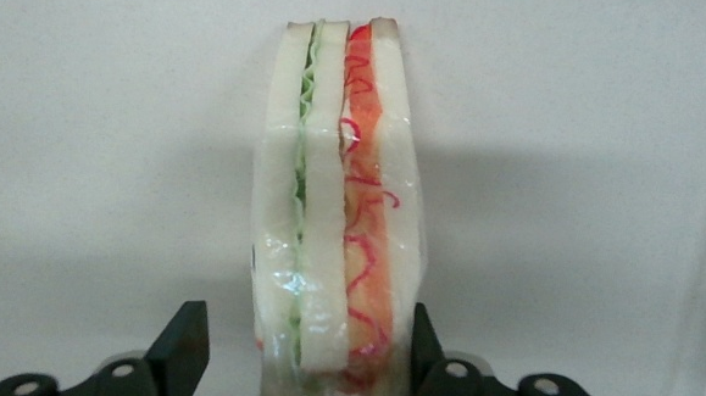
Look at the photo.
**Starting from the current fingertip position, how should the arm move in the gripper frame to reach the tray at (94, 113) (m)? Answer in JSON. Positive means left and up and forward.**
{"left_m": 0.094, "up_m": 0.068, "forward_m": 0.051}

**Left or right: which way must the jaws travel to line up with the sandwich at (335, 212)? Answer in JSON.**
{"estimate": "right"}

